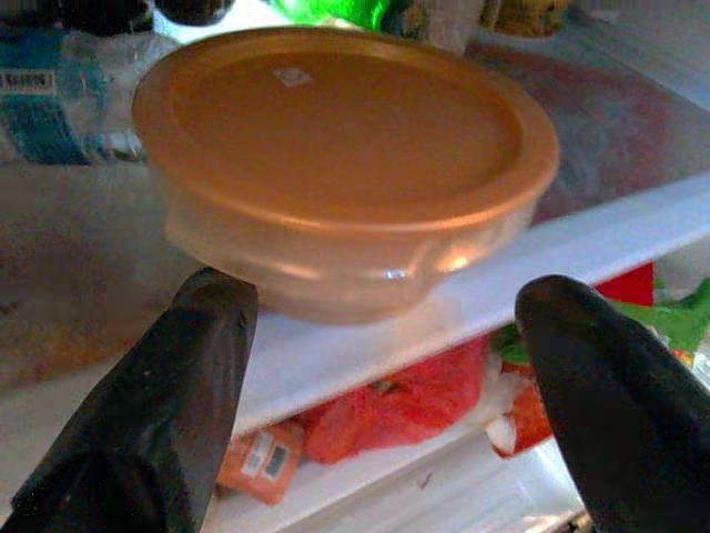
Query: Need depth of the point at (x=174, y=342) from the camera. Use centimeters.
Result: 7
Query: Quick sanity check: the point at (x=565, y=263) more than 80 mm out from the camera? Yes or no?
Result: Yes.
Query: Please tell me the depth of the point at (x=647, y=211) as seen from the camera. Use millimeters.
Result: 218
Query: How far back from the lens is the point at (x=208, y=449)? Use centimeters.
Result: 7
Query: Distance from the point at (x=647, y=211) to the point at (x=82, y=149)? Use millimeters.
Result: 262
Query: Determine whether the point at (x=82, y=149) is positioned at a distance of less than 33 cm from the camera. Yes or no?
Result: Yes.
